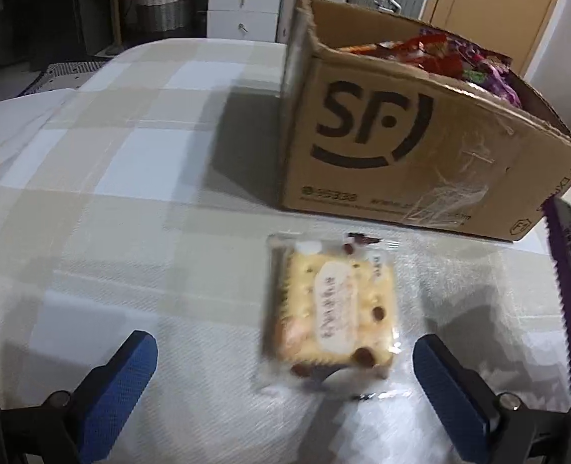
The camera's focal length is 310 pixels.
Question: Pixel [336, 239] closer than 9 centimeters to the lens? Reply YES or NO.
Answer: NO

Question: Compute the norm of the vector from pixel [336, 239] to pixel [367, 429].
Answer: I'd say 0.107 meters.

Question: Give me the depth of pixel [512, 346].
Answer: Estimated at 0.149 meters.

